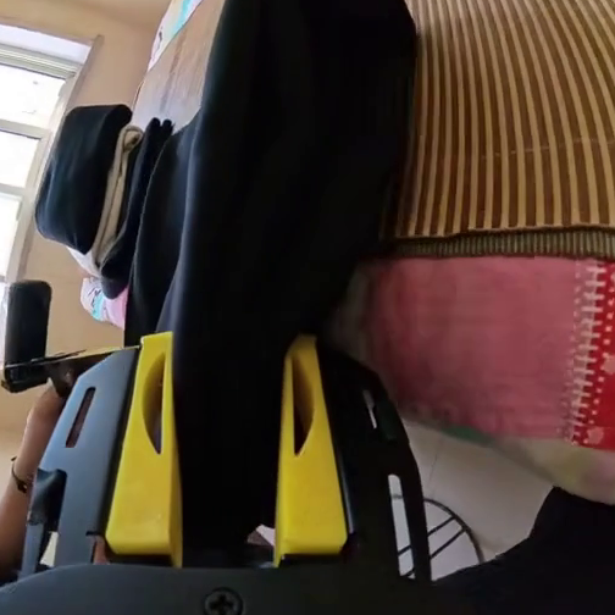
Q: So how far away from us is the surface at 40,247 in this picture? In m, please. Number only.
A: 1.8
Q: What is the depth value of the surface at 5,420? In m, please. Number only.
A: 1.6
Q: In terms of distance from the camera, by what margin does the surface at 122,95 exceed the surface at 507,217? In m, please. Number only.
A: 1.8
